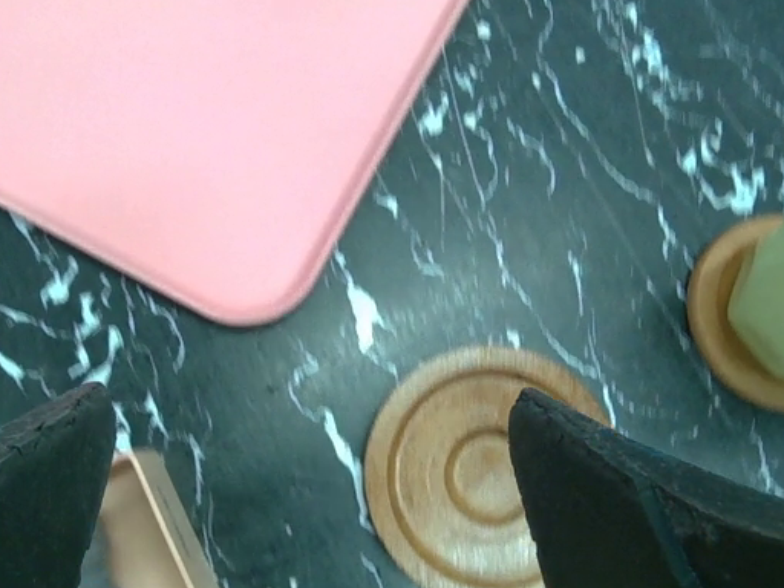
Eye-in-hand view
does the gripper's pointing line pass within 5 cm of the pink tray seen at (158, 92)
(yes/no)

No.

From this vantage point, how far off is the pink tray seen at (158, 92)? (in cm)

30.9

